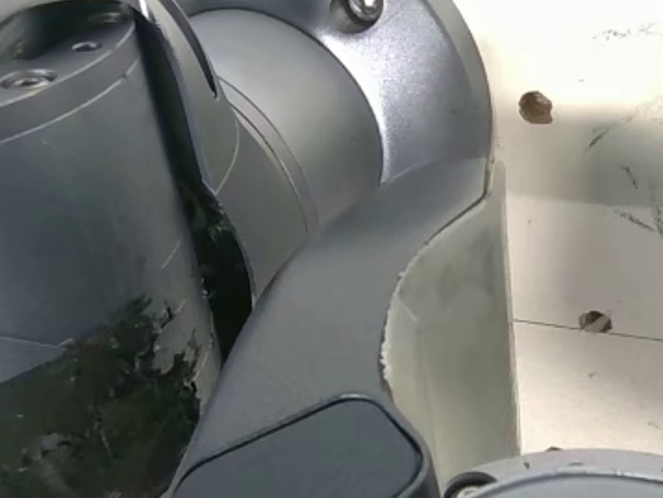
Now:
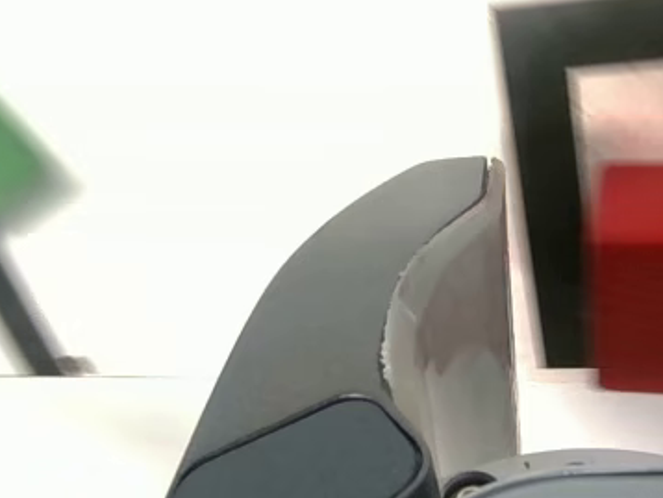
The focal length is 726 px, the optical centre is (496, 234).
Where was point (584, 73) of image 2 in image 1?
out of view
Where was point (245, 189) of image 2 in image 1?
out of view
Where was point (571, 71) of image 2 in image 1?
out of view
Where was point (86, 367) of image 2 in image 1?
out of view
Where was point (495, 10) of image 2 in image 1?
out of view
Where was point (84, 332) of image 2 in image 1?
out of view
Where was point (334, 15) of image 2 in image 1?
out of view
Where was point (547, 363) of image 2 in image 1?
out of view
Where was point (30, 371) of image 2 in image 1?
out of view
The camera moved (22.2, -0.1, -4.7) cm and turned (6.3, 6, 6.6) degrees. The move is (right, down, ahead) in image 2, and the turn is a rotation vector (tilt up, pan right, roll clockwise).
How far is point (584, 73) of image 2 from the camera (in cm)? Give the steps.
Match in image 1: out of view, so can't triangulate
Depth by eye ≈ 17.2 cm
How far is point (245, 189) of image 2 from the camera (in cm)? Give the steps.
Match in image 1: out of view, so can't triangulate
Depth by eye ≈ 20.5 cm
